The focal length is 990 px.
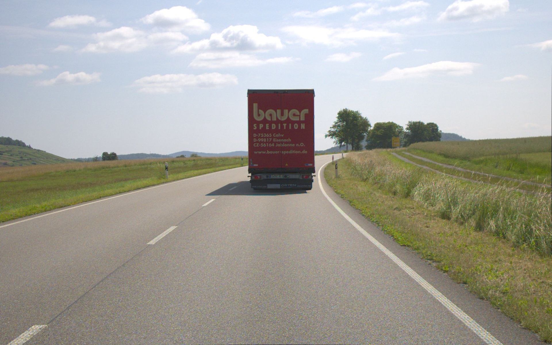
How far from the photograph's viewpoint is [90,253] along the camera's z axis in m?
14.9

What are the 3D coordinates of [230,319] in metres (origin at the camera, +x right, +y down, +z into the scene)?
(-0.41, 1.38, 9.06)

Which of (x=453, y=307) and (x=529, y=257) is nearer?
(x=453, y=307)

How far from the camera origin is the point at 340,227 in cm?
2013

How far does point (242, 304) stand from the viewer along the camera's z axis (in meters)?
10.0

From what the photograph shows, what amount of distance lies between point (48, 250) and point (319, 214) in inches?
403

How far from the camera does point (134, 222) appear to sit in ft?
70.4

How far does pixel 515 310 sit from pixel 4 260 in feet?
25.3

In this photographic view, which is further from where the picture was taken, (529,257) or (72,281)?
(529,257)

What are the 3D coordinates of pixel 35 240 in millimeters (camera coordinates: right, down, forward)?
(-4183, 1245, 17245)

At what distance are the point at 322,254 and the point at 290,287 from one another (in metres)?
3.80

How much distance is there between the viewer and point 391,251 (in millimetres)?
15504

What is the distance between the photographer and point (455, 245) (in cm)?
1582

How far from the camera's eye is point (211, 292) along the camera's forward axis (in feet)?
35.5

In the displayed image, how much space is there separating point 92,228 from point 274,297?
989cm

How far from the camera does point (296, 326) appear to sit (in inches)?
342

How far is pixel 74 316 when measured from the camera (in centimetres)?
902

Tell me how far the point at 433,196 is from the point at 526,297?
739 inches

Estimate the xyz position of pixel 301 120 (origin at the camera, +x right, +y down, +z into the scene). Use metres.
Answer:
(1.02, -1.82, 36.81)

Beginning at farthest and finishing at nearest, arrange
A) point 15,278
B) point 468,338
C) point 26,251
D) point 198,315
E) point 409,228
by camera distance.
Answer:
point 409,228
point 26,251
point 15,278
point 198,315
point 468,338

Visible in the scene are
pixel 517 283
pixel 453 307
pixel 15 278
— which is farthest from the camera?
pixel 15 278

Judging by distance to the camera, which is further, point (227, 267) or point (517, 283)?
point (227, 267)

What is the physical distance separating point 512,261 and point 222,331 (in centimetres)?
657
